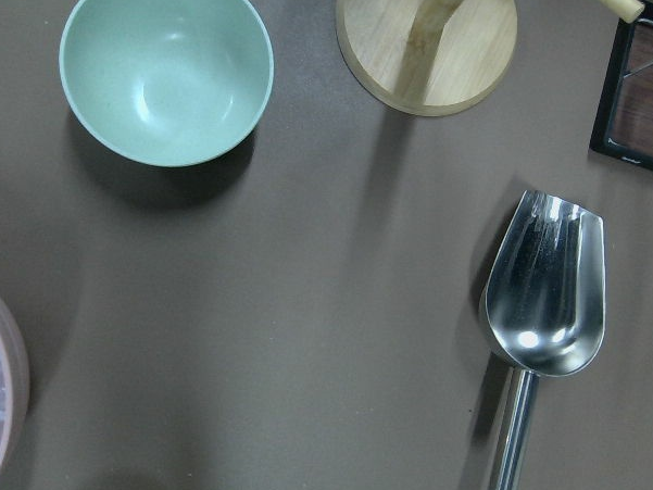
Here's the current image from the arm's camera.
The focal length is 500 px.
**Question:** Depth estimate for the point at [265, 466], please. A rough figure will do. Answer in a sentence.
**Answer:** The point at [265, 466] sits 37 centimeters from the camera.

**Question:** How far back from the lens is the point at [150, 151]? A rough figure will do. Answer in a sentence.
**Answer:** The estimated depth of the point at [150, 151] from the camera is 35 centimeters.

**Question:** Is the point at [651, 205] less than 100 centimeters from the camera?
**Answer:** Yes.

**Question:** How long would a straight line from the point at [10, 406] to the point at [651, 205] be? A rough figure will do. Answer in a sentence.
**Answer:** Measured point to point, the point at [10, 406] and the point at [651, 205] are 49 centimeters apart.

**Question:** How far is the point at [265, 466] to the point at [350, 364]? A rough figure will do. Answer in a sentence.
**Answer:** A straight line from the point at [265, 466] to the point at [350, 364] would be 10 centimeters long.

**Question:** Is the point at [325, 72] at a shallower depth than the point at [10, 406]?
**Answer:** No.

